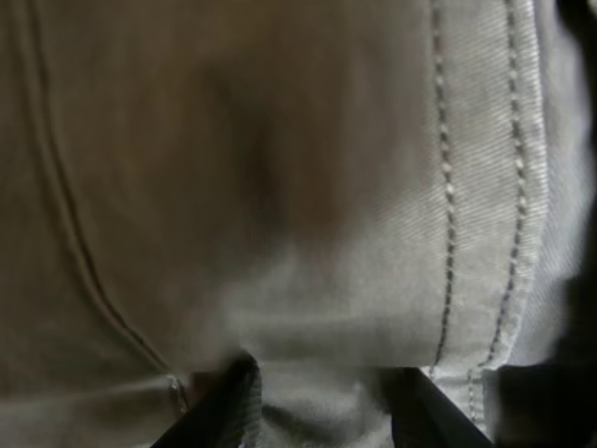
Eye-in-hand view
[INFO] pixel (473, 268) observed depth: 8 cm
[INFO] pixel (424, 250) distance from viewpoint: 8 cm
[INFO] sensor-to-pixel (233, 393) distance: 8 cm
[INFO] Euclidean distance pixel (529, 168) to pixel (129, 148): 6 cm
[INFO] pixel (68, 188) z-depth: 8 cm
